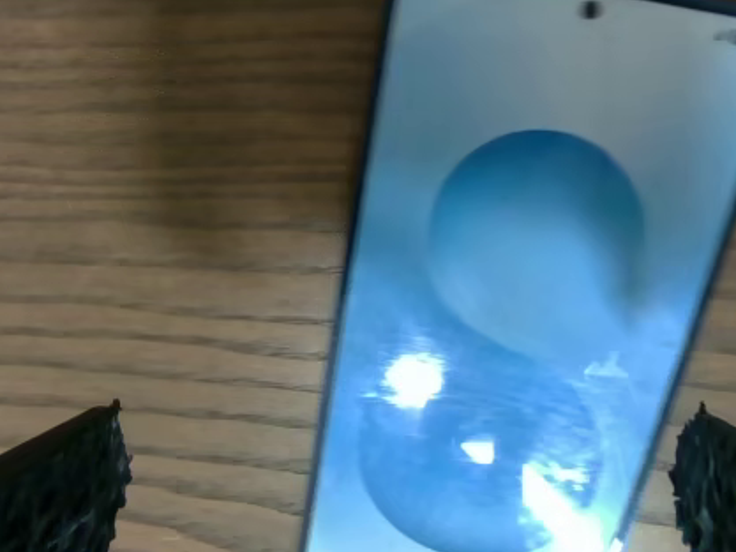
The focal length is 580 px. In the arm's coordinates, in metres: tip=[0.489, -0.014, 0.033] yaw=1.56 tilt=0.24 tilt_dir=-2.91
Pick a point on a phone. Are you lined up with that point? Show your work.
Phone: pixel (576, 89)
Going straight down, the gripper lands at: (411, 367)
Gap right in the picture ≈ 0.030 m
Gap up in the picture ≈ 0.059 m
Picture right, in the arm's axes = (cos(yaw), sin(yaw)) = (cos(1.56), sin(1.56)) = (0.011, 1.000)
Picture up, in the arm's axes = (-sin(yaw), cos(yaw)) = (-1.000, 0.011)
Move = gap right × picture right + gap up × picture up = 0.030 × (0.011, 1.000) + 0.059 × (-1.000, 0.011) = (-0.059, 0.031) m
Target = tip + move = (0.489, -0.014) + (-0.059, 0.031) = (0.430, 0.017) m
Distance to move = √((-0.059)² + 0.031²) = 0.067 m
Lined up (within 0.02 m)? 0.067 ≥ 0.02, so no
